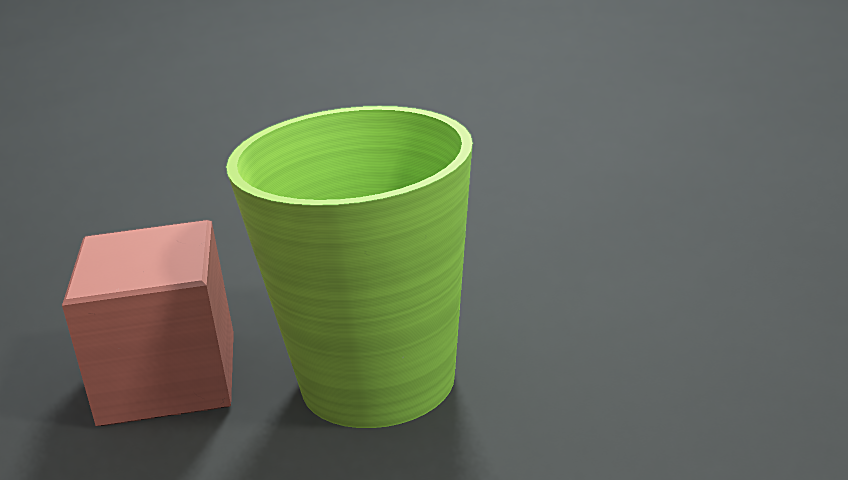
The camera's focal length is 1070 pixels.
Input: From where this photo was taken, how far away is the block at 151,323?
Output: 32.4 cm.
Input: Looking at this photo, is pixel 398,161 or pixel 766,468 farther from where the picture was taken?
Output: Pixel 398,161.
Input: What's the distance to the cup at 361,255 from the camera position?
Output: 29.0 cm.
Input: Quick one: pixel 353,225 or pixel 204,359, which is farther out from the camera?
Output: Pixel 204,359.
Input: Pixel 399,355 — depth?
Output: 31.3 cm.
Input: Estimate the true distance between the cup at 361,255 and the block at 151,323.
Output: 7.7 cm.
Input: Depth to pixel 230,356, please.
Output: 36.0 cm.
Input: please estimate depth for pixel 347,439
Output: 32.4 cm.
